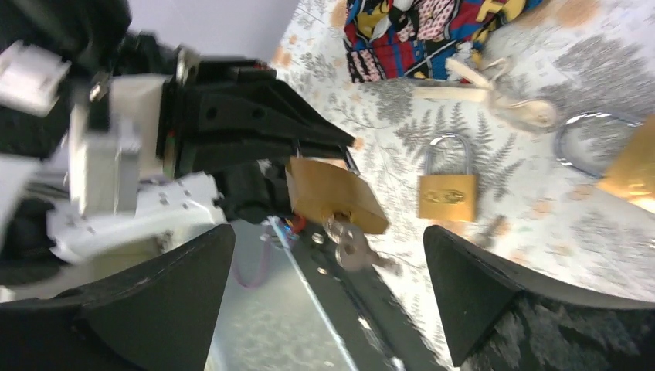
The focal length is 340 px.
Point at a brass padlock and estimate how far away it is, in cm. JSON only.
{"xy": [446, 189], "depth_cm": 36.7}
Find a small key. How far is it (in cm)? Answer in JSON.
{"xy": [485, 237], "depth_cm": 35.0}
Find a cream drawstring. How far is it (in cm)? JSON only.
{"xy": [528, 115], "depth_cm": 32.2}
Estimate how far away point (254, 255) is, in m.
0.649
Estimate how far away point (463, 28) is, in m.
0.340
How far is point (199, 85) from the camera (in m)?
0.190
